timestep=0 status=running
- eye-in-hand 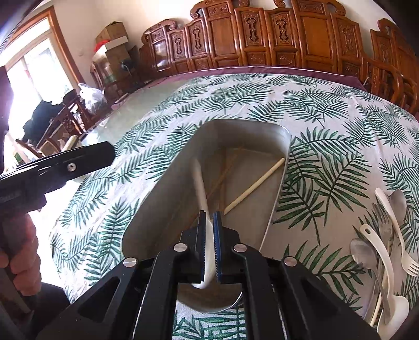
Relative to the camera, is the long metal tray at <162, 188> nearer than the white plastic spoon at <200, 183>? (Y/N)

Y

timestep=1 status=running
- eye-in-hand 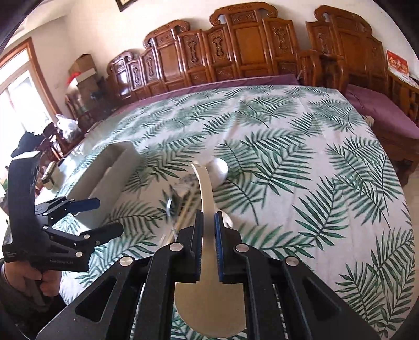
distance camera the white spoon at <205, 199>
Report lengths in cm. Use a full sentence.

Along the camera's viewing axis, the white spoon at <205, 199> is 13.3 cm out.

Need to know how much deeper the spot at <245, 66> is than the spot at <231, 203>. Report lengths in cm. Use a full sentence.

The camera's distance to the spot at <245, 66> is greater than its distance to the spot at <231, 203> by 74.3 cm.

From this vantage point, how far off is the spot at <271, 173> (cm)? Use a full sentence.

Measured from the camera, the spot at <271, 173> is 22.9 cm away.

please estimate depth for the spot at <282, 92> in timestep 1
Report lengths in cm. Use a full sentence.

In camera coordinates, the spot at <282, 92> in timestep 1 has a depth of 42.6 cm.

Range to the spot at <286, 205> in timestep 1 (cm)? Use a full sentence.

The spot at <286, 205> in timestep 1 lies at roughly 18.6 cm from the camera.

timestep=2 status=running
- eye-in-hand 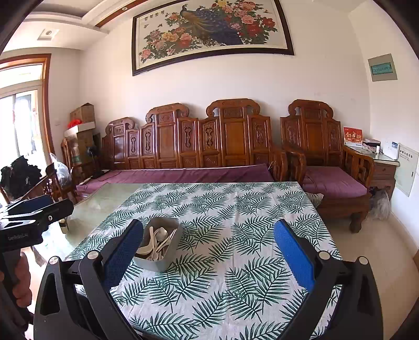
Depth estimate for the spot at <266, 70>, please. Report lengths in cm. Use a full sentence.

The range from the camera to the spot at <266, 70> is 125.7 cm.

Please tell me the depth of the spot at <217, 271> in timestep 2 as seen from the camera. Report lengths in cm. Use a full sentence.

The camera sees the spot at <217, 271> in timestep 2 at a depth of 39.1 cm.

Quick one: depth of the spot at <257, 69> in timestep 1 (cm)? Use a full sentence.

The range from the camera to the spot at <257, 69> in timestep 1 is 93.8 cm.

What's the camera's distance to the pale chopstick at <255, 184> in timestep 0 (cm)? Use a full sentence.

Looking through the camera, the pale chopstick at <255, 184> in timestep 0 is about 19.3 cm away.

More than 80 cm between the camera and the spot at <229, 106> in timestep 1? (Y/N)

N

